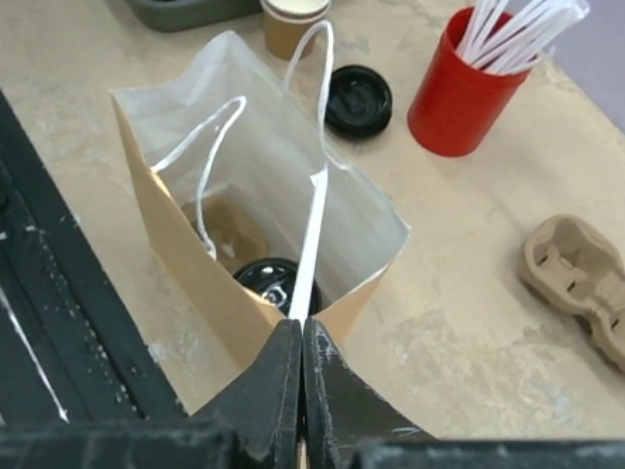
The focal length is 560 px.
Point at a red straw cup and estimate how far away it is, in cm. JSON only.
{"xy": [459, 102], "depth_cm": 63.8}
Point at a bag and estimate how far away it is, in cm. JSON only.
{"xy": [287, 161], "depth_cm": 48.0}
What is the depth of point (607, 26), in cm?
73.3
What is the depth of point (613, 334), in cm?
59.9
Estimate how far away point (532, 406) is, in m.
0.61
